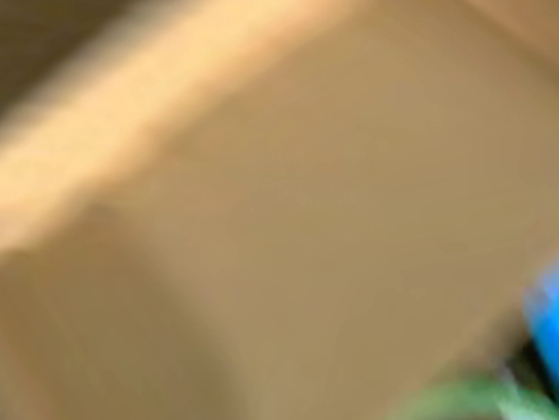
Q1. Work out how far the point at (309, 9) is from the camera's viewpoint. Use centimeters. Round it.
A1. 26 centimeters.

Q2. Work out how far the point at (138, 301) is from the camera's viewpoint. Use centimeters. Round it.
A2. 23 centimeters.

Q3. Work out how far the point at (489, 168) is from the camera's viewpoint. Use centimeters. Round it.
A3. 22 centimeters.

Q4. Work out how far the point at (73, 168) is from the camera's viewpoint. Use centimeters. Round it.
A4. 24 centimeters.

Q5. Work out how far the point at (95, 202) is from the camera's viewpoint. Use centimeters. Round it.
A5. 25 centimeters.

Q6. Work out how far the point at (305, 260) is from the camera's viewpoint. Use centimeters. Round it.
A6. 22 centimeters.

